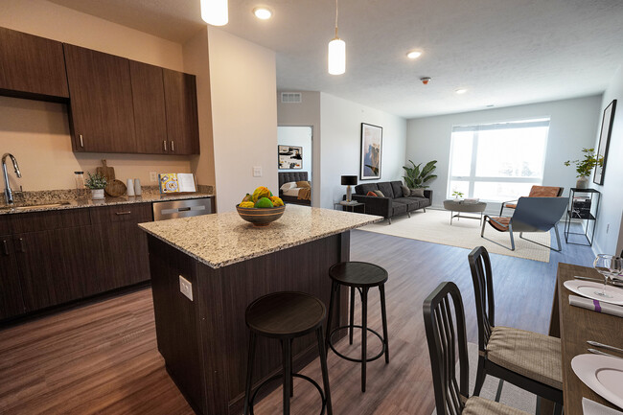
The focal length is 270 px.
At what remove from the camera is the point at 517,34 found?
302 centimetres

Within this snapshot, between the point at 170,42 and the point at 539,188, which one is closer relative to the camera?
the point at 170,42

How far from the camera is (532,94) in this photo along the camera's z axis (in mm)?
5453

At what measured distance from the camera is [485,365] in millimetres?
1206

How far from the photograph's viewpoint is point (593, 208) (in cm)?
496

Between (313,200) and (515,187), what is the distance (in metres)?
5.31

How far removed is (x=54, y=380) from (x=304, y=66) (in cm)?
418

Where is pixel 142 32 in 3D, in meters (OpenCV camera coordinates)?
(-1.90, -1.97, 3.05)

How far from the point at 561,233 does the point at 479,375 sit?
5.67 metres

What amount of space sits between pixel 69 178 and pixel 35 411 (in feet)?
7.13

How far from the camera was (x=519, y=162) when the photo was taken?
22.2ft

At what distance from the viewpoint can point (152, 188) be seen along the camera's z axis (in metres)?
3.30

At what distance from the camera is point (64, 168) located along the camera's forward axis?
2.75 metres

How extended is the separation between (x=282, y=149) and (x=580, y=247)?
7.16m

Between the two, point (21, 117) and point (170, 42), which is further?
point (170, 42)

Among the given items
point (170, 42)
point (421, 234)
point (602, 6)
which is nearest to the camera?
point (602, 6)

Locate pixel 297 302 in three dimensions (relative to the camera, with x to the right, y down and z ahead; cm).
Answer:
(-7, 46, 132)

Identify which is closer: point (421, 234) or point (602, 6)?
point (602, 6)

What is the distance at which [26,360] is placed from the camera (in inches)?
71.2

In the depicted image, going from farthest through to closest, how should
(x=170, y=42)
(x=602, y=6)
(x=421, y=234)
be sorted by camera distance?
1. (x=421, y=234)
2. (x=170, y=42)
3. (x=602, y=6)

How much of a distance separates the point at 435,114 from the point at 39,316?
8.60 meters

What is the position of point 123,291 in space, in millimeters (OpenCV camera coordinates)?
(-1906, 854, 2742)

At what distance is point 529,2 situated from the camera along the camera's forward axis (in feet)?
7.97
